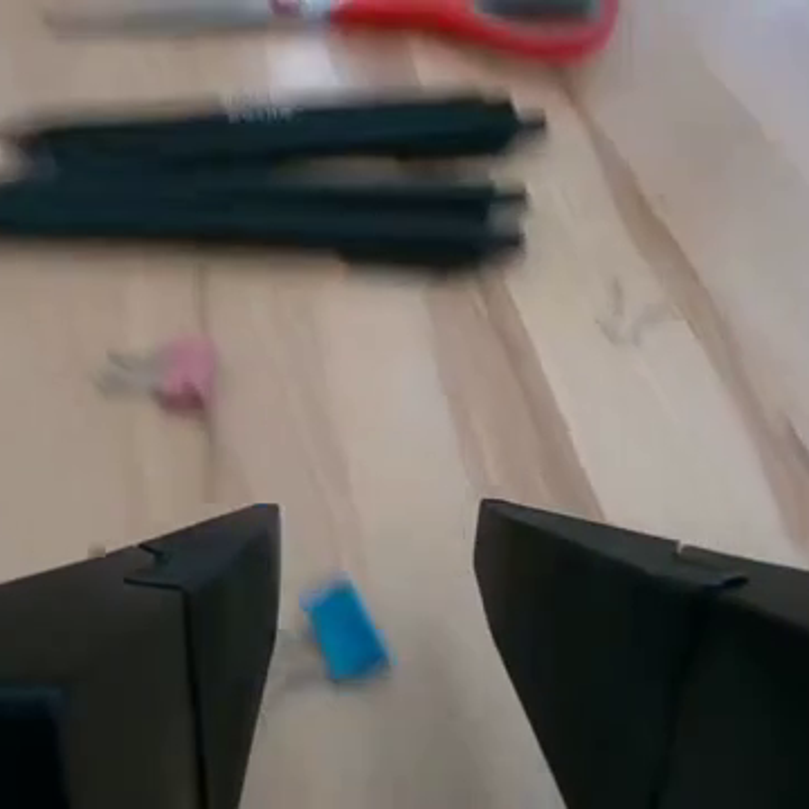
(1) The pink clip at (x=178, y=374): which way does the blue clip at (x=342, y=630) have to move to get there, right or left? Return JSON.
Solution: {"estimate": "left"}
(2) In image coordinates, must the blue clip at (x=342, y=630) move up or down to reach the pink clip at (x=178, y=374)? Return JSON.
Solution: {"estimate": "up"}
